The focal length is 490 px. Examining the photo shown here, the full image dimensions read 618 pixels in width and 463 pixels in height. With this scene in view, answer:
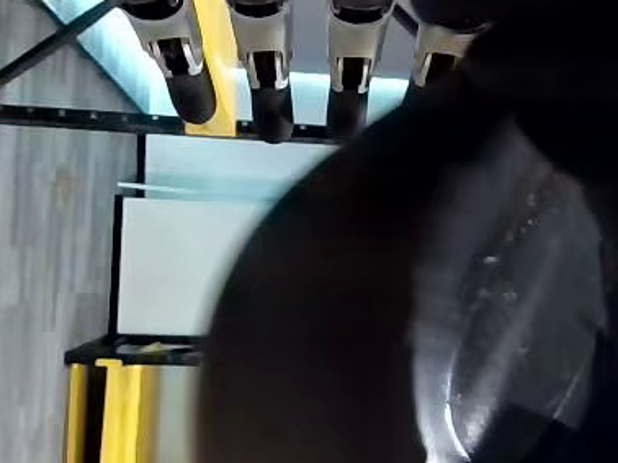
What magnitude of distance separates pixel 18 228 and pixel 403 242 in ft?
5.520

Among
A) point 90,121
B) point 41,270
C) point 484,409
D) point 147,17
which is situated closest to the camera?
point 484,409

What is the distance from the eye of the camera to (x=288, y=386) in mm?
79

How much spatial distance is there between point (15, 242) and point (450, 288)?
5.483 feet

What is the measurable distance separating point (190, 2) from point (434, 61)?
0.221ft

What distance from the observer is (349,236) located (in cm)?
7.9

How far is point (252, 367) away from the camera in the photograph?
81mm

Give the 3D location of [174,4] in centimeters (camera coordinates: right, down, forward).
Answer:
(-3.2, -5.5, 12.1)

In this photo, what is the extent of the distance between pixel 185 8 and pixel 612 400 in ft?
0.437

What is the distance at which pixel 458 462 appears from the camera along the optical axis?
0.291ft

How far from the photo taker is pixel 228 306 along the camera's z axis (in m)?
0.085

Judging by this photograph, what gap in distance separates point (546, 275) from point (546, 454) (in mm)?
38

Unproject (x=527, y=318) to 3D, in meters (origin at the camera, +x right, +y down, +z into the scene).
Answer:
(0.044, 0.018, 0.097)

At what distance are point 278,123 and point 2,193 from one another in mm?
1500

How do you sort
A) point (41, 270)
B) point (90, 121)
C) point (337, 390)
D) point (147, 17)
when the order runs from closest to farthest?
point (337, 390) → point (147, 17) → point (90, 121) → point (41, 270)

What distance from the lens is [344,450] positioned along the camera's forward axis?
0.249 ft

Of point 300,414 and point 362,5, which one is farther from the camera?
point 362,5

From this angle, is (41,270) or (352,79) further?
(41,270)

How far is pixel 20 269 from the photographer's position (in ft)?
5.122

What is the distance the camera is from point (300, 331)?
7.9cm

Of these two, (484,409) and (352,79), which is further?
(352,79)

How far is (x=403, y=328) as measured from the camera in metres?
0.077

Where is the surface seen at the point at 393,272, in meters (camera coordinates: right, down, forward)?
(0.013, 0.006, 0.078)
